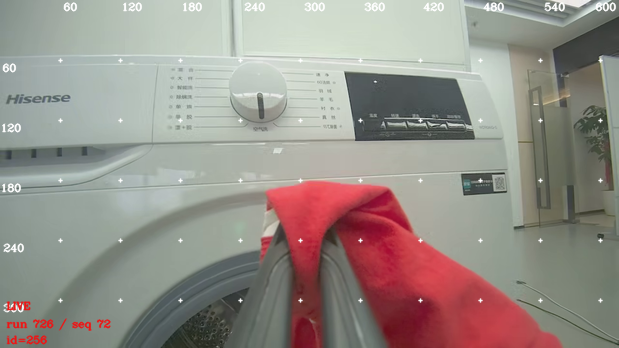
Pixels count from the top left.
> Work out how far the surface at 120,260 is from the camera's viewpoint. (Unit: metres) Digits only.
0.194
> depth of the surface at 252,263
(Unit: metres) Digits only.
0.216
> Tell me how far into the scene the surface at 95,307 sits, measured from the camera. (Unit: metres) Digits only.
0.189
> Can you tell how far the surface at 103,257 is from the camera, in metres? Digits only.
0.189
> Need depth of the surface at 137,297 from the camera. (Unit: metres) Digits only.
0.196
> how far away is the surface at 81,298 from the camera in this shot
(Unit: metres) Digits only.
0.186
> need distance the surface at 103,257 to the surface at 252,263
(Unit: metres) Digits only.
0.122
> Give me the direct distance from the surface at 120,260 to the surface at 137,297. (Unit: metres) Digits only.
0.035
